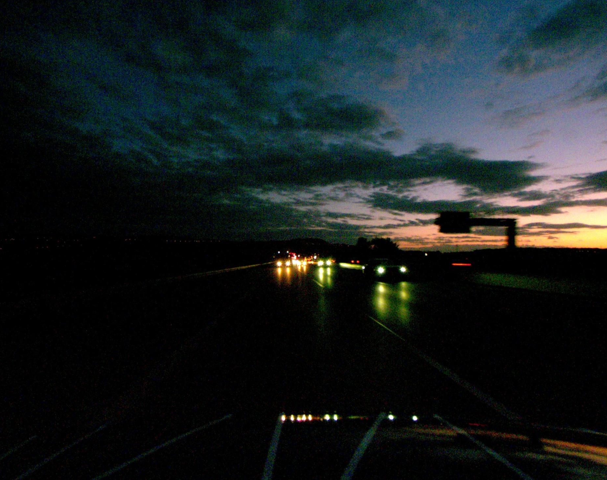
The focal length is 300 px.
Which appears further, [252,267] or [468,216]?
[252,267]

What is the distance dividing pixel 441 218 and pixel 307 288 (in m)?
32.7

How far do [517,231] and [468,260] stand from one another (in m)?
9.74

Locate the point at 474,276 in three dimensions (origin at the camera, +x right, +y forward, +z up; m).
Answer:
(9.07, 16.59, -2.00)

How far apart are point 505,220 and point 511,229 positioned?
5.61ft

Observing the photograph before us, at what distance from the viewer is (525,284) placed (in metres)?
13.2

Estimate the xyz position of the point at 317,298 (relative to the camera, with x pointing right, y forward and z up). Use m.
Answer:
(0.55, 12.41, -2.48)

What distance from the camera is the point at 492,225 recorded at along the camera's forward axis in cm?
4368

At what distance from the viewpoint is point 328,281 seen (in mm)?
20893

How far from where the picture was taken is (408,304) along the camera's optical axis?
34.2 ft

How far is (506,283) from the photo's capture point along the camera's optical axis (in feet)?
46.7

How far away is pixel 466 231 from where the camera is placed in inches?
1680

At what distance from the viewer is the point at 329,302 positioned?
11.2 meters

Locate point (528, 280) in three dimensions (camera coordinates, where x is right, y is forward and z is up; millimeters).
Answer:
(9312, 13101, -1734)

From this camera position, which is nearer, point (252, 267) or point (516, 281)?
point (516, 281)

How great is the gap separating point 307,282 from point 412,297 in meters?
9.28

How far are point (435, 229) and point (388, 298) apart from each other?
34542 millimetres

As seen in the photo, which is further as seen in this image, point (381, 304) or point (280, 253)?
point (280, 253)

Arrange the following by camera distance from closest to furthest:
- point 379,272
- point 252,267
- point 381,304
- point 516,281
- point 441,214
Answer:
point 381,304 < point 516,281 < point 379,272 < point 441,214 < point 252,267

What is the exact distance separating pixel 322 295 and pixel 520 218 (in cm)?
4208

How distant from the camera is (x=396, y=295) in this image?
1313 cm

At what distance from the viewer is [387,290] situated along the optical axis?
14679 millimetres

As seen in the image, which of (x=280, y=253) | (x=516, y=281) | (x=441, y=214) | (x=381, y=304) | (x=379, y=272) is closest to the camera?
(x=381, y=304)
